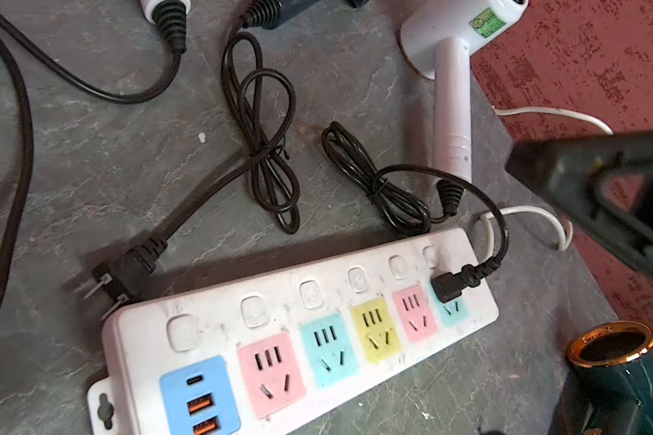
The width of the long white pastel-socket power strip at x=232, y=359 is 79mm.
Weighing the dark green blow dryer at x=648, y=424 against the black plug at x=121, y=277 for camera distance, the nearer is the black plug.
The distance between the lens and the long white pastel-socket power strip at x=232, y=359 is 210mm.
